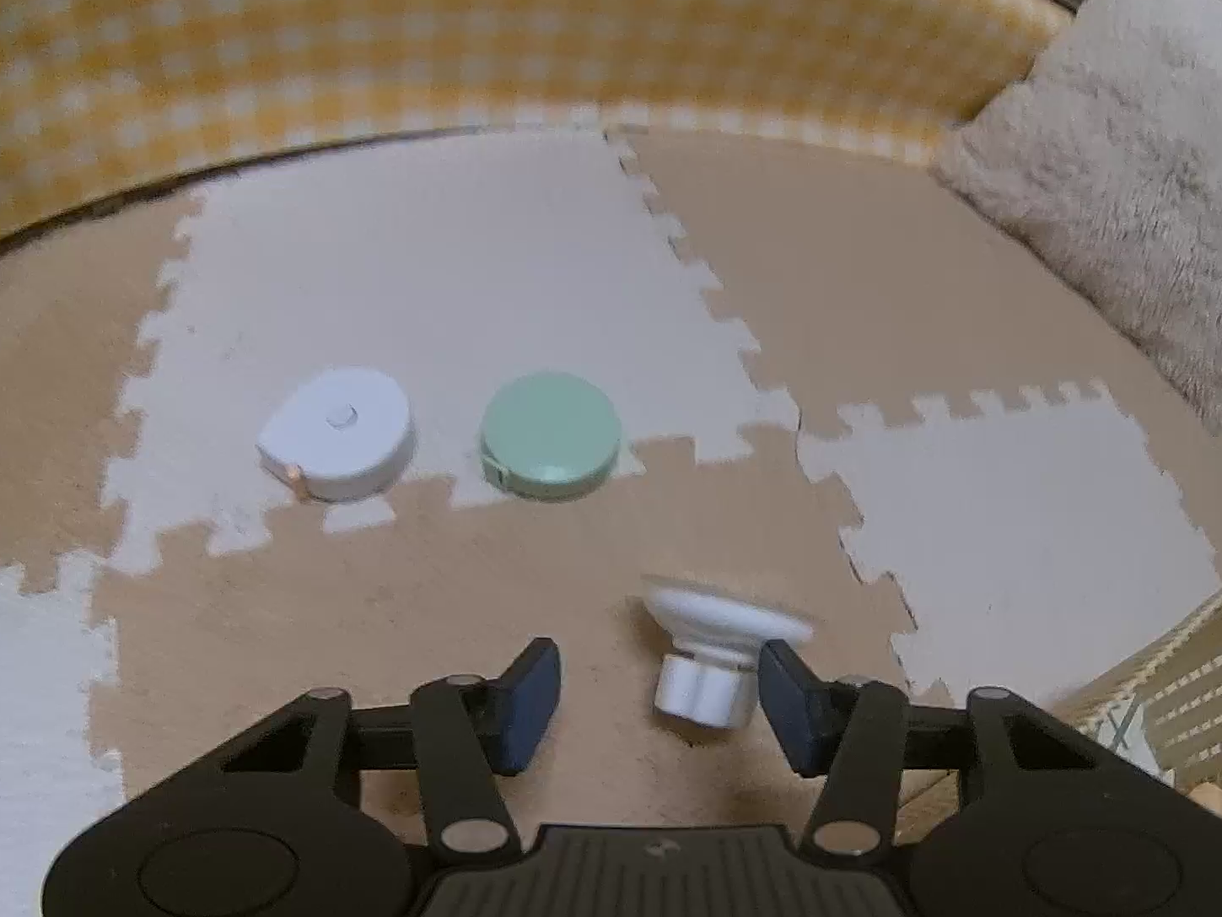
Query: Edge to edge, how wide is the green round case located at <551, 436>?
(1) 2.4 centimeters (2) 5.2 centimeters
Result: (2)
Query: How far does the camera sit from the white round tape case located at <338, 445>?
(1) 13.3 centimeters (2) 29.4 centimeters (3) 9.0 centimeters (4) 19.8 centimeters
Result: (4)
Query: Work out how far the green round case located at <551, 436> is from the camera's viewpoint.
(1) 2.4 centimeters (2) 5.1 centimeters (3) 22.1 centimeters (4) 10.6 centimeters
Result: (3)
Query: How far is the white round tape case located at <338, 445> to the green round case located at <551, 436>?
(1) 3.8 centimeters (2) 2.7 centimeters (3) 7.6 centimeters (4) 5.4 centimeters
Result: (3)
